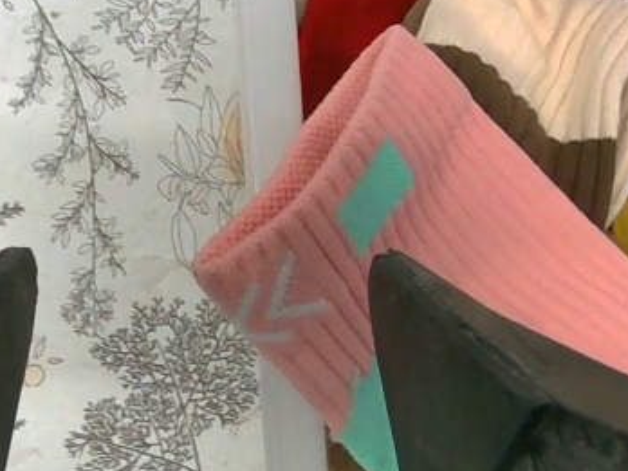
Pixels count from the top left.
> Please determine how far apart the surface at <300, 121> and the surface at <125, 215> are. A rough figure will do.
11 centimetres.
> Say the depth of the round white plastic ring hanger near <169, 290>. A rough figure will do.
Not in view.
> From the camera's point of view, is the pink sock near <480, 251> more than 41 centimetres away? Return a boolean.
False
